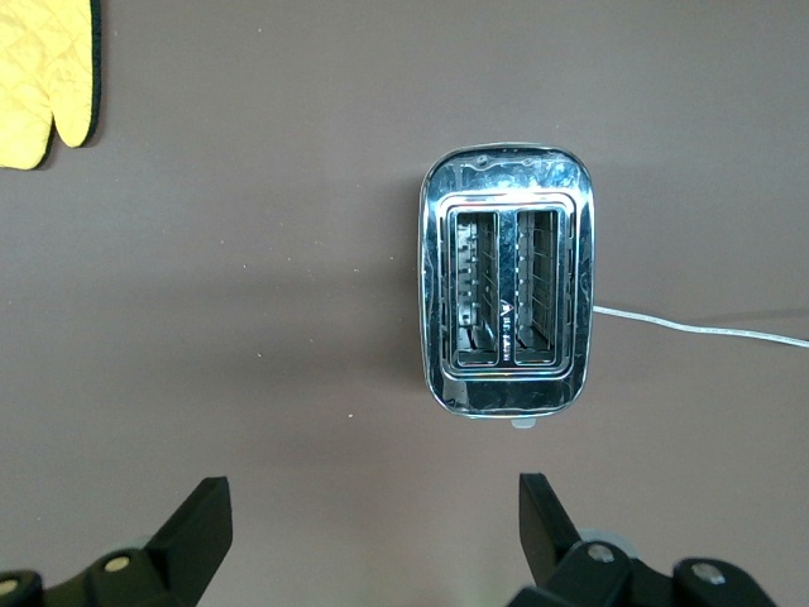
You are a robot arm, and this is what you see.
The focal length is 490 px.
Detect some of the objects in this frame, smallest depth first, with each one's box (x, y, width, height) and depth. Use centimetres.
silver metal toaster: [420, 143, 174, 276]; 43.5 cm
yellow oven mitt: [0, 0, 100, 169]; 58.3 cm

